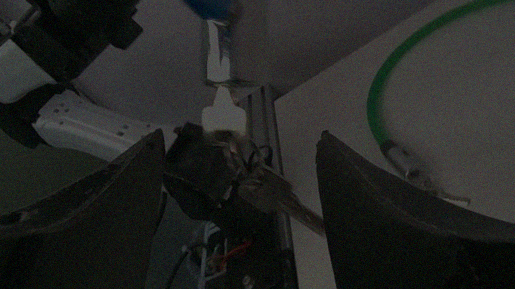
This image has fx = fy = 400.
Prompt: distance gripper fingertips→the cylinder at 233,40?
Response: Around 0.038 m

